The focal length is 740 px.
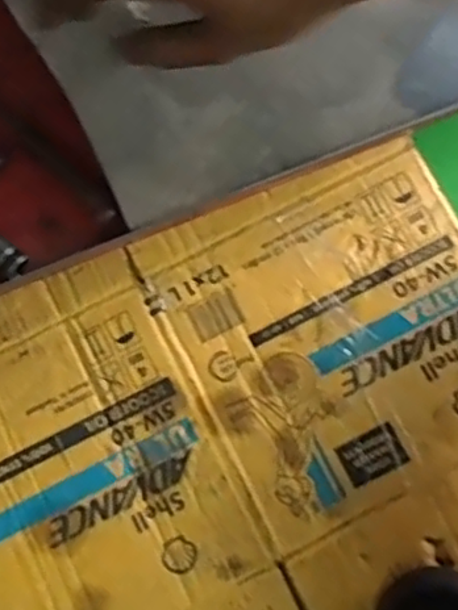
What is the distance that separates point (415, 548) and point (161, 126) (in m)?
0.375

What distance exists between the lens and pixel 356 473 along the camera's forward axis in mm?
595

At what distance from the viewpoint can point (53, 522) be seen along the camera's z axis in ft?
1.913

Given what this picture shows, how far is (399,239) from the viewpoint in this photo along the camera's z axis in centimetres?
61.1

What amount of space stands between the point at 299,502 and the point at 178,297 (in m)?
0.183

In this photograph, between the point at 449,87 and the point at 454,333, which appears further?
the point at 454,333

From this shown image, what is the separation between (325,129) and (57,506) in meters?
0.351

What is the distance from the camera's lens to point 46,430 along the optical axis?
589 millimetres

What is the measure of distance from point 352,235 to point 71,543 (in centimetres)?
32.8

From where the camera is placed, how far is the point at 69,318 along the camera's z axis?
1.961 ft

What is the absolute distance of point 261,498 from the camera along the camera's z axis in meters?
0.589

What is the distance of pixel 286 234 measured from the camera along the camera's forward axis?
0.607m

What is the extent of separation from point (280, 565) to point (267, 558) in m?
0.011

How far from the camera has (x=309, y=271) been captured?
1.990 ft

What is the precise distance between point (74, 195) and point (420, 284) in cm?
29.5

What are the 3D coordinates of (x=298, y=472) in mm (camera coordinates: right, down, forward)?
(52, 127, 593)

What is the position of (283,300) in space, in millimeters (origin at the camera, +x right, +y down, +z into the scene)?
(43, -6, 604)

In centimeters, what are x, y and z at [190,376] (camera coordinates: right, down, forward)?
(-3.2, 5.5, 59.4)

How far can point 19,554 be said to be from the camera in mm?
578

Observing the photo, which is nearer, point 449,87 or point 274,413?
point 449,87
